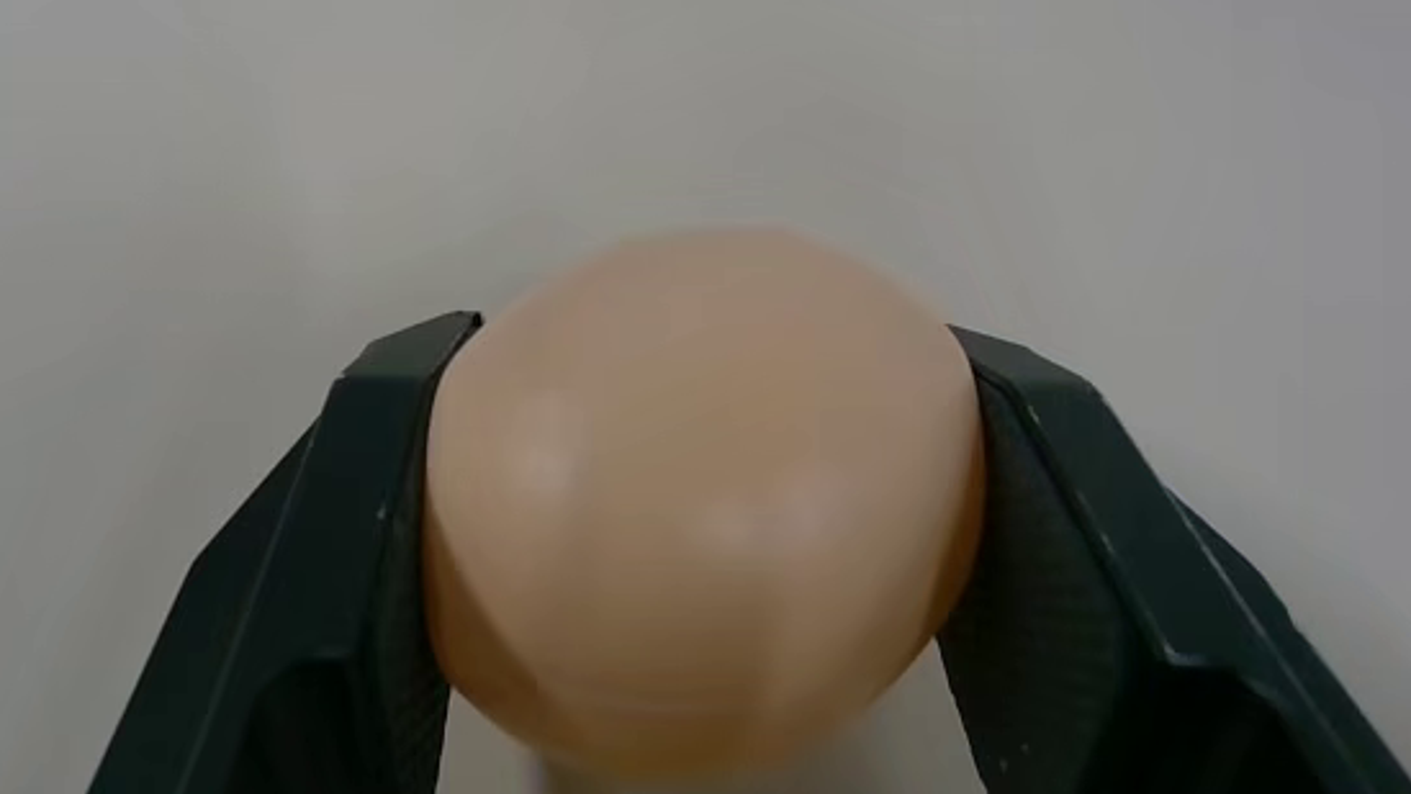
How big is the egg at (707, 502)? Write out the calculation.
Actual span ≈ 4.0 cm
Edges: (427, 502), (977, 502)
Span in pixels = 977 − 427 = 550 px
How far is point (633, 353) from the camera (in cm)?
7.4
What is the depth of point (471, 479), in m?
0.069
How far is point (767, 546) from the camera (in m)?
0.065
